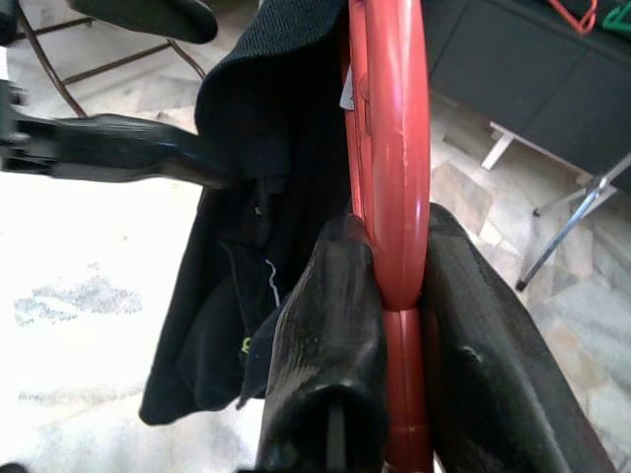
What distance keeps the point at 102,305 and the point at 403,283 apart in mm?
990

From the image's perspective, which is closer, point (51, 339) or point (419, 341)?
point (419, 341)

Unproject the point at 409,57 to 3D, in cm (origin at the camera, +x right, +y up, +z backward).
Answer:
(1.5, 2.7, -6.1)

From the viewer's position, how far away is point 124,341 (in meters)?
0.869

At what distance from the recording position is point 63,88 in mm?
1121

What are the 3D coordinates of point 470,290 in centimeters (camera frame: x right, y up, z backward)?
(2.4, -0.9, -6.1)

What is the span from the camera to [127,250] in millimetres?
1006

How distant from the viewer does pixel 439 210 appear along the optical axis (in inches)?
3.19

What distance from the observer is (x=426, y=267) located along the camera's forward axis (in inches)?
2.68

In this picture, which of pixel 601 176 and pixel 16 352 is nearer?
pixel 16 352

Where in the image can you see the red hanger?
[394, 197]

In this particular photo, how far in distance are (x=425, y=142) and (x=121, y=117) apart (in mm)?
114

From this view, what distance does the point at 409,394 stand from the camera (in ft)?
0.213

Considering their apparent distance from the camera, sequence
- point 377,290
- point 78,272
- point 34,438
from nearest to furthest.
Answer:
point 377,290 → point 34,438 → point 78,272

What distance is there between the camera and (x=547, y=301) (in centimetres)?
123.3

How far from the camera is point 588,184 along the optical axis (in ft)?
3.682

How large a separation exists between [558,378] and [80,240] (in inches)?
44.04

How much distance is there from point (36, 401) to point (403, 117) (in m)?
0.956
